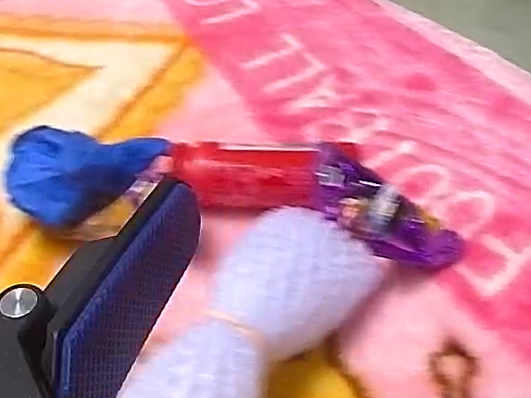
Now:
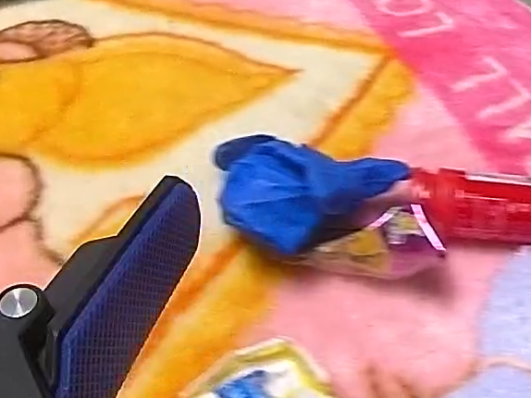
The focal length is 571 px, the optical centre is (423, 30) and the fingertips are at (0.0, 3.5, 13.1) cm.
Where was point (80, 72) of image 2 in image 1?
out of view
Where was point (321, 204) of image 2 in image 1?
[77, 180]
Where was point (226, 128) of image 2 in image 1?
[28, 125]
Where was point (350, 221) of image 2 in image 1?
[113, 196]
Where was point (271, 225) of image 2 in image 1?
[39, 203]
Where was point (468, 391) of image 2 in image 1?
[176, 344]
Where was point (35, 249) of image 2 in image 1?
out of view
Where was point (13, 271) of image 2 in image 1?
out of view
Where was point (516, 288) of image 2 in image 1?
[249, 248]
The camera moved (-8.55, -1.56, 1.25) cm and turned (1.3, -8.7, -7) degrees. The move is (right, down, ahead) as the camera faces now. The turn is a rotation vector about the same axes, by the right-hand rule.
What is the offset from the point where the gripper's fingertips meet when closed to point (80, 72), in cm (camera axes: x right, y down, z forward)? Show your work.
In image 1: out of view, so can't triangulate
Estimated depth ≈ 29.6 cm
Right of the camera ≈ -20.5 cm
Down from the camera ≈ 2.6 cm
Offset = (right, down, depth) - fingertips = (-20.5, 2.6, 29.6) - (0.0, 3.5, 13.1) = (-20.5, -0.9, 16.5) cm
Would closing now pinch that exact spot? no
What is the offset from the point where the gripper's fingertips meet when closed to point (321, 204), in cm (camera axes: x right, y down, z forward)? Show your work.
In image 1: (77, 180)
Lens distortion: too large to triangulate
Estimated depth ≈ 21.4 cm
Right of the camera ≈ -4.0 cm
Down from the camera ≈ 6.8 cm
Offset = (right, down, depth) - fingertips = (-4.0, 6.8, 21.4) - (0.0, 3.5, 13.1) = (-4.0, 3.3, 8.3) cm
Would closing now pinch that exact spot? no
